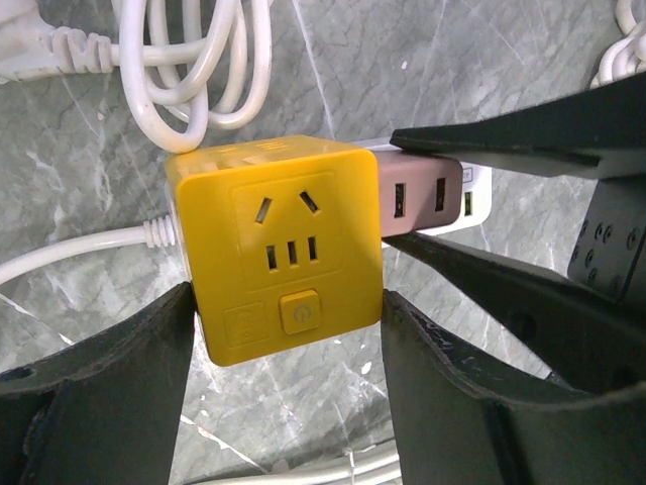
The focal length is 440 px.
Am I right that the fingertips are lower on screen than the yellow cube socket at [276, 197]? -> Yes.
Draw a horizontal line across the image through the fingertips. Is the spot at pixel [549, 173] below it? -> No.
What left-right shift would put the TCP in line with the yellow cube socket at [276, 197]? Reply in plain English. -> To be in line with the yellow cube socket at [276, 197], the fingertips should slide 0.3 cm to the left.
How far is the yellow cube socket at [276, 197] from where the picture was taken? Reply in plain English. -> Along the camera's viewing axis, the yellow cube socket at [276, 197] is 12.2 cm out.
